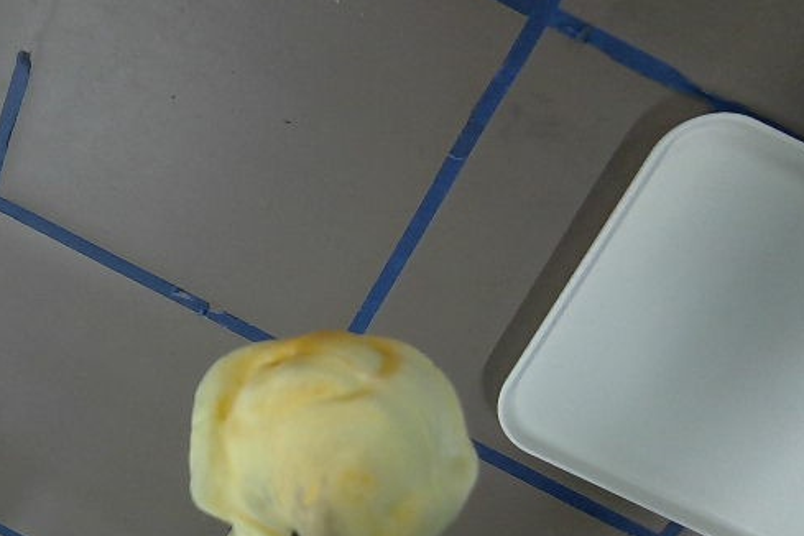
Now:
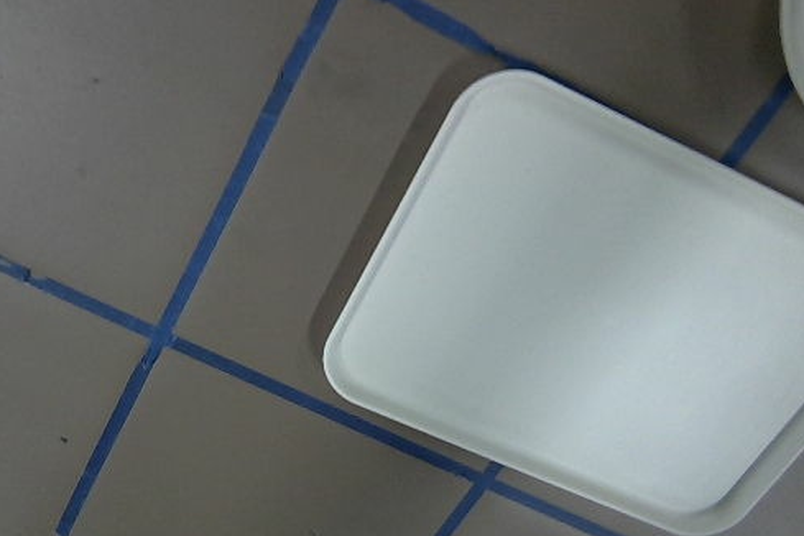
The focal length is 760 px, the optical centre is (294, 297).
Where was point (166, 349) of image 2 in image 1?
hidden
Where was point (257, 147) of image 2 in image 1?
[442, 187]
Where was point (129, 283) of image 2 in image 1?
[303, 319]
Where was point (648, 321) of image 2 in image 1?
out of view
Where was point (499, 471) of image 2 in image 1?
[677, 533]
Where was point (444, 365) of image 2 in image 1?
[626, 418]
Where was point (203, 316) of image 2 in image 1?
hidden
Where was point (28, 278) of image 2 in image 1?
[207, 312]
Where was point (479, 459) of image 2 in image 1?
[657, 519]
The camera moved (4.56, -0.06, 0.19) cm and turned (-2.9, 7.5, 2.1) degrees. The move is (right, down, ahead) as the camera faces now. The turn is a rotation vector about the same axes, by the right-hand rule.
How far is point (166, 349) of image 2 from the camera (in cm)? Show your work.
In image 1: hidden, so can't triangulate
Estimated depth ~ 48.4 cm
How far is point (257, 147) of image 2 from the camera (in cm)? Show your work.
In image 1: (442, 187)
Lens distortion: small
Without the rotation = (442, 187) rotated by (2.9, -7.5, -2.1) degrees = (337, 146)
Shift in x = 337 - 257 = 80 px
Pixels from centre = 337 - 294 = 43 px
Depth = (focal length * move right - pixels from centre * move ahead) / shift = (760 * 4.56 - 43 * 0.19) / 80 = (3465.6 - 8.17) / 80 = 3457.43 / 80 = 43.2 cm
